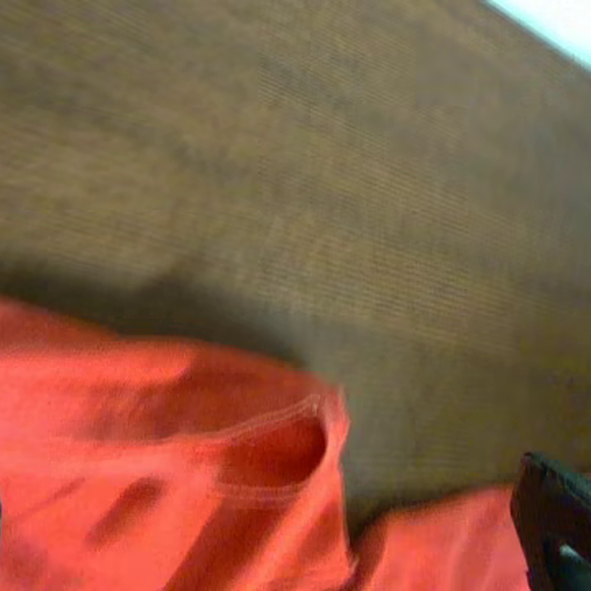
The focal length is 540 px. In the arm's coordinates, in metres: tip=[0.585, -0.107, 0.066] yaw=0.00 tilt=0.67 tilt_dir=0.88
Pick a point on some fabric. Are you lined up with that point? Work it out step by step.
Fabric: pixel (161, 442)
Spot straight below the gripper: (147, 418)
Gap right in the picture ≈ 0.005 m
Gap up in the picture ≈ -0.008 m
Picture right, in the arm's axes = (cos(yaw), sin(yaw)) = (cos(0.00), sin(0.00)) = (1.000, 0.000)
Picture up, in the arm's axes = (-sin(yaw), cos(yaw)) = (0.000, 1.000)
Move = gap right · picture right + gap up · picture up = 0.005 · (1.000, 0.000) + (-0.008) · (0.000, 1.000) = (0.005, -0.008) m
Target = tip + move = (0.585, -0.107) + (0.005, -0.008) = (0.590, -0.115) m
Distance to move = √(0.005² + (-0.008)²) = 0.009 m
Lined up (within 0.02 m)? 0.009 < 0.02, so yes
